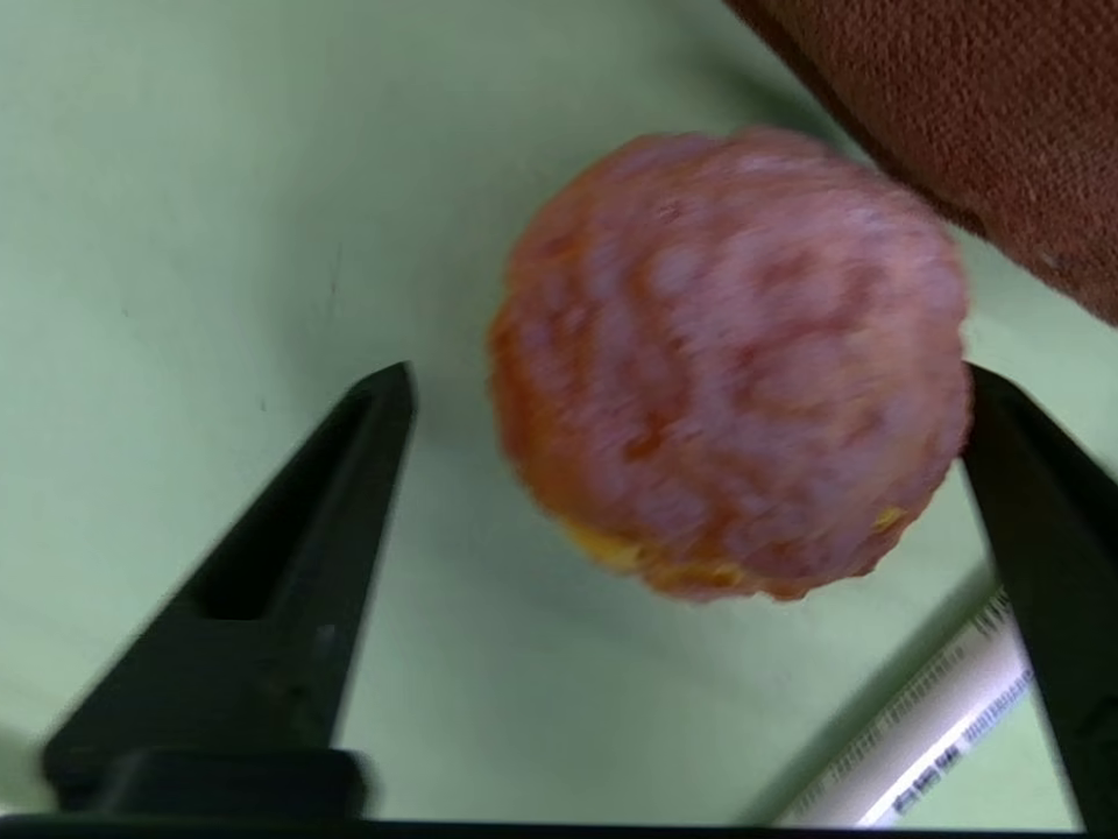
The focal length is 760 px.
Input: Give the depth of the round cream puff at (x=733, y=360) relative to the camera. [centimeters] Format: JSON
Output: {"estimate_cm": 8.9}
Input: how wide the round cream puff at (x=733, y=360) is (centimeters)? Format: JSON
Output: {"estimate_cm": 6.2}
